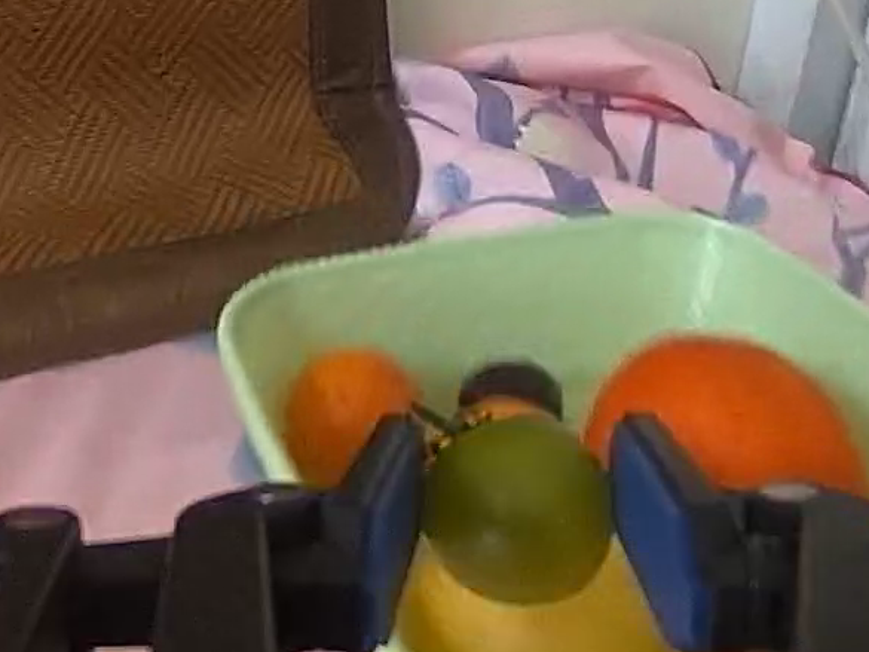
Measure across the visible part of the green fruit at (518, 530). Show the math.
Physical span ≈ 2.7 cm
Edge pixels: (518, 415), (518, 603)
Span in pixels = 603 - 415 = 188 px
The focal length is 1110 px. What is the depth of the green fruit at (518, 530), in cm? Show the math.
Depth = focal length × physical span / span in pixels = 1110 × 2.7 / 188 = 15.9 cm
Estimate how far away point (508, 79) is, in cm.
49.0
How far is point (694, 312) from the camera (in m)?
0.338
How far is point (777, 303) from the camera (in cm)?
32.2
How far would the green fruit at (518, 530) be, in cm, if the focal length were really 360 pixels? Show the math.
Depth = focal length × physical span / span in pixels = 360 × 2.7 / 188 = 5.2 cm
